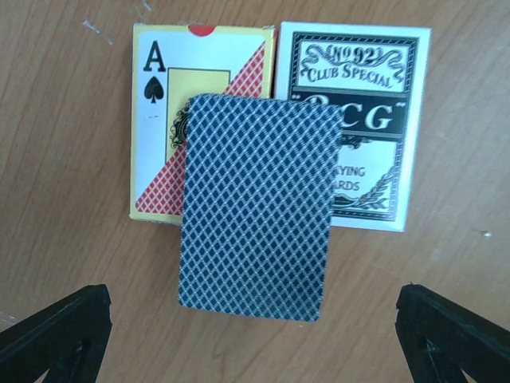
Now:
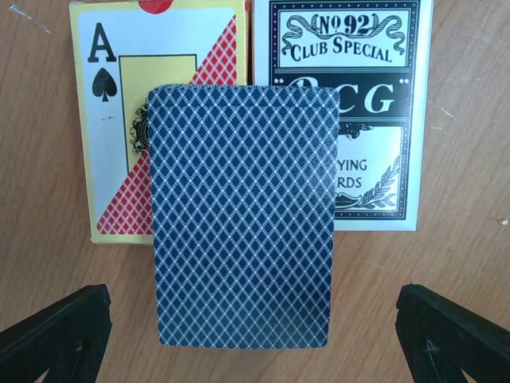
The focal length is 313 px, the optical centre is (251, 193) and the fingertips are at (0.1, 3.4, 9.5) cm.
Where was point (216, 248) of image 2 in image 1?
[233, 228]
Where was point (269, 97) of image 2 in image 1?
[286, 109]
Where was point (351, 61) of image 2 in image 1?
[357, 84]
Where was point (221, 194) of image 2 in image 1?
[240, 184]
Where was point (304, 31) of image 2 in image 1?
[320, 58]
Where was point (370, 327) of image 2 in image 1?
[360, 317]
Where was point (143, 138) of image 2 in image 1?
[181, 135]
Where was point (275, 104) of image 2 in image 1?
[290, 115]
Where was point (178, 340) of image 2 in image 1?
[194, 303]
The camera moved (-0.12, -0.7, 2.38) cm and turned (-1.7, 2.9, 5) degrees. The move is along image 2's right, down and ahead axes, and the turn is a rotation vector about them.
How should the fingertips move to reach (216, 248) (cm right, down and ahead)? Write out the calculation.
Same point in image 1: (233, 228)
Lens distortion: small
Corrected for the turn = (233, 228) rotated by (1.7, -2.9, -5) degrees = (220, 221)
Shift in y = 221 - 248 = -27 px
Pixels from centre = 221 - 193 = 28 px
Depth = (focal length * move down - pixels from centre * move ahead) / shift = (313 * (-0.7) - 28 * 2.38) / (-27) = (-219.1 - 66.64) / (-27) = -285.74 / (-27) = 10.6 cm
Right of the camera = (x - centre x) * depth / focal length = (216 - 251) * 10.6 / 313 = -1.2 cm
Down from the camera = (y - centre y) * depth / focal length = (248 - 193) * 10.6 / 313 = 1.9 cm
Offset = (right, down, depth) - fingertips = (-1.2, 1.9, 10.6) - (0.1, 3.4, 9.5) = (-1.3, -1.5, 1.1) cm
Would closing now pinch that exact spot? no
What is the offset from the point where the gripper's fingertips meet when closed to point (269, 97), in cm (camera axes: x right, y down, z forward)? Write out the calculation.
Same point in image 1: (286, 109)
Lens distortion: small
Corrected for the turn = (286, 109) rotated by (1.7, -2.9, -5) degrees = (262, 97)
Shift in x = 262 - 269 = -7 px, too small to triangulate
Depth: about 9.9 cm
Right of the camera = (x - centre x) * depth / focal length = (269 - 251) * 9.9 / 313 = 0.6 cm
Down from the camera = (y - centre y) * depth / focal length = (97 - 193) * 9.9 / 313 = -3.0 cm
Offset = (right, down, depth) - fingertips = (0.6, -3.0, 9.9) - (0.1, 3.4, 9.5) = (0.5, -6.4, 0.4) cm
Would closing now pinch that exact spot? no
